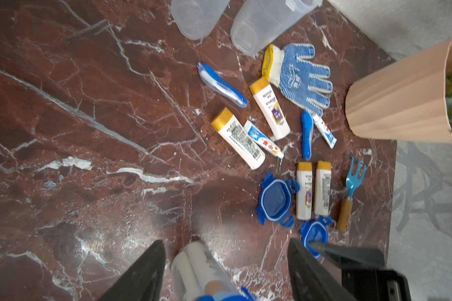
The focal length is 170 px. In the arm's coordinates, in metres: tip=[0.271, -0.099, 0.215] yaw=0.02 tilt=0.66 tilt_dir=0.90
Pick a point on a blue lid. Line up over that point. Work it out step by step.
Blue lid: at (276, 189)
Spot straight below the gripper: (169, 187)
Gap right in the picture ≈ 0.224 m
Gap up in the picture ≈ -0.020 m
Picture right, in the arm's axes = (cos(yaw), sin(yaw)) = (cos(0.02), sin(0.02)) = (1.000, 0.020)
Picture up, in the arm's axes = (-sin(yaw), cos(yaw)) = (-0.020, 1.000)
Move = gap right × picture right + gap up × picture up = 0.224 × (1.000, 0.020) + (-0.020) × (-0.020, 1.000) = (0.224, -0.016) m
Goal = tip + move = (0.271, -0.099) + (0.224, -0.016) = (0.495, -0.115) m
Length of the move = √(0.224² + (-0.016)²) = 0.225 m
Lined up already (within 0.02 m)? 0.225 ≥ 0.02, so no
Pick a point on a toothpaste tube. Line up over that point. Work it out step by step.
Toothpaste tube: at (266, 144)
Spot straight below the gripper: (169, 187)
Gap right in the picture ≈ 0.185 m
Gap up in the picture ≈ 0.070 m
Picture right, in the arm's axes = (cos(yaw), sin(yaw)) = (cos(0.02), sin(0.02)) = (1.000, 0.020)
Picture up, in the arm's axes = (-sin(yaw), cos(yaw)) = (-0.020, 1.000)
Move = gap right × picture right + gap up × picture up = 0.185 × (1.000, 0.020) + 0.070 × (-0.020, 1.000) = (0.184, 0.074) m
Goal = tip + move = (0.271, -0.099) + (0.184, 0.074) = (0.455, -0.025) m
Length of the move = √(0.184² + 0.074²) = 0.198 m
Lined up already (within 0.02 m)? 0.198 ≥ 0.02, so no
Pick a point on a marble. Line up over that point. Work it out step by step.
Marble: at (113, 170)
Spot straight below the gripper: (169, 187)
Gap right in the picture ≈ -0.078 m
Gap up in the picture ≈ 0.029 m
Picture right, in the arm's axes = (cos(yaw), sin(yaw)) = (cos(0.02), sin(0.02)) = (1.000, 0.020)
Picture up, in the arm's axes = (-sin(yaw), cos(yaw)) = (-0.020, 1.000)
Move = gap right × picture right + gap up × picture up = -0.078 × (1.000, 0.020) + 0.029 × (-0.020, 1.000) = (-0.079, 0.027) m
Goal = tip + move = (0.271, -0.099) + (-0.079, 0.027) = (0.192, -0.072) m
Length of the move = √((-0.079)² + 0.027²) = 0.083 m
Lined up already (within 0.02 m)? 0.083 ≥ 0.02, so no
